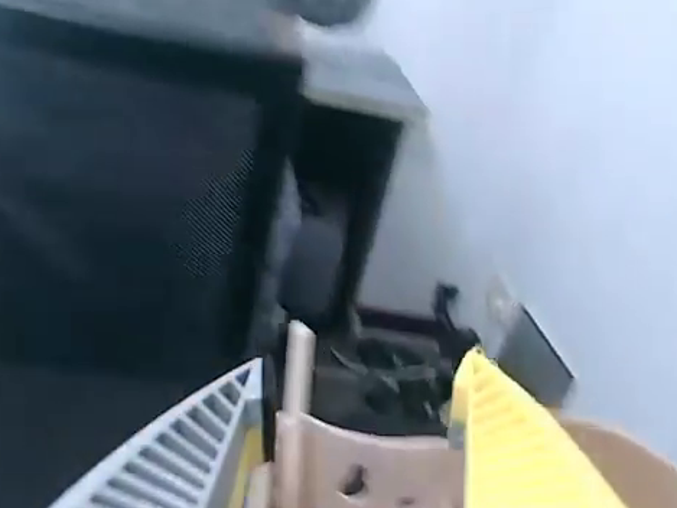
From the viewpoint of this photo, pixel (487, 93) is 143.5 cm away.
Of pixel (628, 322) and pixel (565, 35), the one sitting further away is pixel (565, 35).
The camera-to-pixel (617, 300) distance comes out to 110.2 cm.
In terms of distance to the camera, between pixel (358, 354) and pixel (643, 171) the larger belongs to pixel (358, 354).
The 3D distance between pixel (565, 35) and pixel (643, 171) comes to 40.6 cm.
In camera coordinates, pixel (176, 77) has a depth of 52.3 cm.
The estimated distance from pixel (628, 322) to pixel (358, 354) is 64.5 cm.
